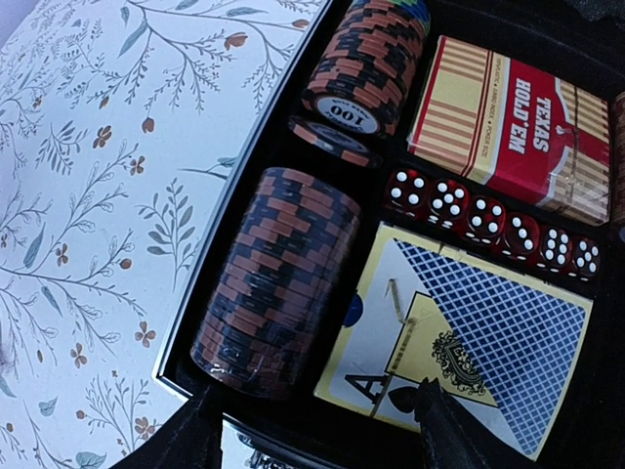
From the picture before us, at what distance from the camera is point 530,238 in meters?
0.11

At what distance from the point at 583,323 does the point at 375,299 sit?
0.269 feet

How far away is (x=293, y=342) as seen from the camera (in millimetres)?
97

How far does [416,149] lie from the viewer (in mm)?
120

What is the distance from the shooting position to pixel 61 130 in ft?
0.63

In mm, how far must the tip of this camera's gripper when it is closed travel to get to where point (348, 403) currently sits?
13

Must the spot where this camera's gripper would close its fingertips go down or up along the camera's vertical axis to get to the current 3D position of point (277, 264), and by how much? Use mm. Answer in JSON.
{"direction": "up", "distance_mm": 43}

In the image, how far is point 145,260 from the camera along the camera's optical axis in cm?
15.3

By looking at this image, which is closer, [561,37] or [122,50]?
[561,37]

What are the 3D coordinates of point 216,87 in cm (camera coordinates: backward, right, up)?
(-17.2, -5.6, 8.2)

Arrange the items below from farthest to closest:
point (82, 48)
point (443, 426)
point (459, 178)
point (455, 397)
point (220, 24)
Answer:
1. point (82, 48)
2. point (220, 24)
3. point (459, 178)
4. point (455, 397)
5. point (443, 426)

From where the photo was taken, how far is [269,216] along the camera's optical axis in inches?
3.98

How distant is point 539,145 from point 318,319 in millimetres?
109

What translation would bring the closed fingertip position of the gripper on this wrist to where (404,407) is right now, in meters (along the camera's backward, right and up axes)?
(-0.004, 0.029, -0.005)

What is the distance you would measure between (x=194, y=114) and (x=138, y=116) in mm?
44

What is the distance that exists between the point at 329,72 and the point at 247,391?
0.11 m

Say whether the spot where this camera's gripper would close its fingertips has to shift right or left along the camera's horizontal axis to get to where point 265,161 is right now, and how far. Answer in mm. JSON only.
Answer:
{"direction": "left", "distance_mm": 19}

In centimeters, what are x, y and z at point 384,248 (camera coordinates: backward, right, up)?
(-11.1, 2.4, -0.5)

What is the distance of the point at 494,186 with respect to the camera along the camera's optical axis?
11.4 centimetres

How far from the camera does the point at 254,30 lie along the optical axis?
7.04 inches

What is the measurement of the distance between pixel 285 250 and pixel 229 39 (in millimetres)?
157

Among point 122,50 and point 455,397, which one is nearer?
point 455,397

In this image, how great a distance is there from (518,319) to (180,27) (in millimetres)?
259

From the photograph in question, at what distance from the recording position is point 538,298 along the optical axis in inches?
3.85

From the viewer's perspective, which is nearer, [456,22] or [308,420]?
[308,420]

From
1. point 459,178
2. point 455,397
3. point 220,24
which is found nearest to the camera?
point 455,397

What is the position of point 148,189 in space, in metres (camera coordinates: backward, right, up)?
(-0.163, -0.088, 0.023)
